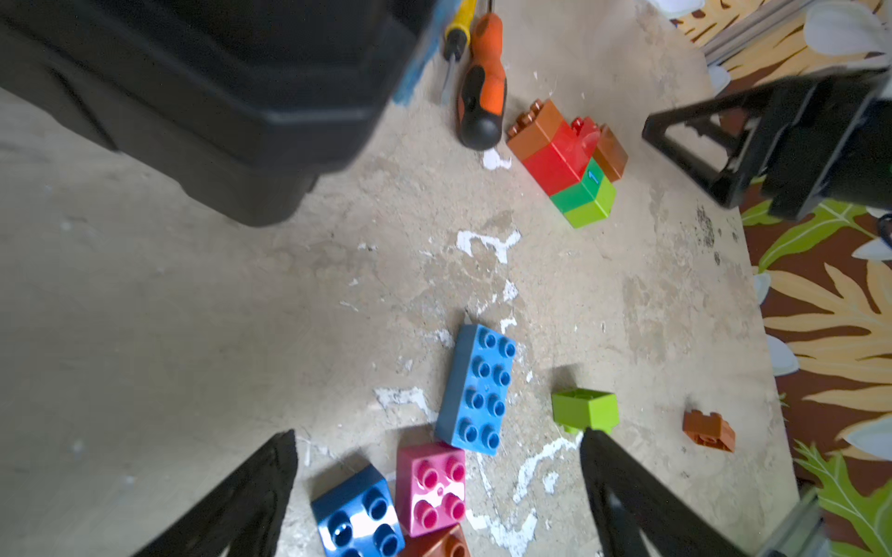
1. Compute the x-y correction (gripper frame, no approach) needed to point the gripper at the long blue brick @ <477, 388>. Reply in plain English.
You'd move 2.0cm right and 4.8cm down.
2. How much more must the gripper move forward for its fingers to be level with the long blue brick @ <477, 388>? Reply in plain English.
Roughly 6.9cm.
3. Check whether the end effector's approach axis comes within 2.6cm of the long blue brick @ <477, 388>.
nope
